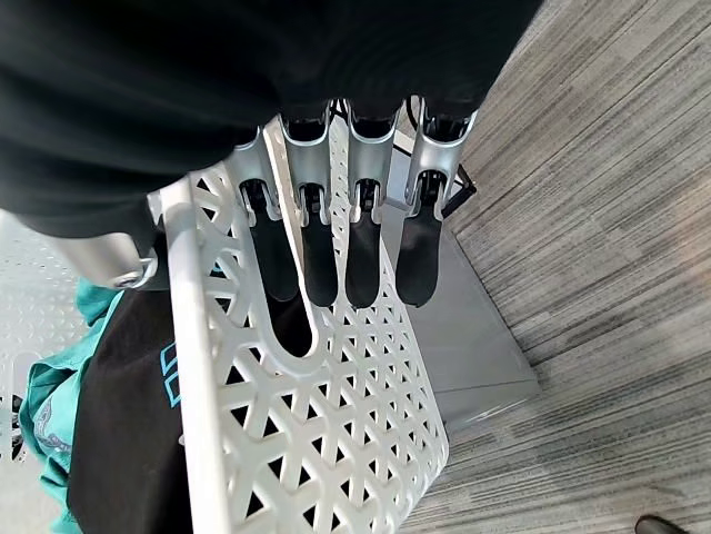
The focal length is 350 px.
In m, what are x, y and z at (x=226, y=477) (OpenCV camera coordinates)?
(-0.025, 0.043, 0.079)

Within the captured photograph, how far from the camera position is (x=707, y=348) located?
607mm

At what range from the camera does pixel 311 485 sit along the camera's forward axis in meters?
0.11

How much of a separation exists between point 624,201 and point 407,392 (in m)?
0.80

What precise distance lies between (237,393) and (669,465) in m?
0.88

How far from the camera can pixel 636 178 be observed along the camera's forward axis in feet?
2.34

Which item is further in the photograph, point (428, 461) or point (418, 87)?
point (428, 461)

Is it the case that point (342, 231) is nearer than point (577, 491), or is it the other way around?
point (342, 231)

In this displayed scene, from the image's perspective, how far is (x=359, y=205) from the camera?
0.391ft

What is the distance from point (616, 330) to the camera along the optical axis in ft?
2.35

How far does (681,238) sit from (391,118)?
0.84 m

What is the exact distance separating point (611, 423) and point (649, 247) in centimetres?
35.8

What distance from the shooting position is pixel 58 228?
67 mm

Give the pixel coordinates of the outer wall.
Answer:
[333,433]

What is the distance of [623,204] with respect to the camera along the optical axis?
2.382ft

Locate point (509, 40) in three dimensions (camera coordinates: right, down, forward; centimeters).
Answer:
(2.8, -4.1, 5.8)

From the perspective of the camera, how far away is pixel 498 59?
0.203ft

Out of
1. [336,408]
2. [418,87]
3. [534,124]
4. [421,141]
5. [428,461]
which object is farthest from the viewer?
[534,124]
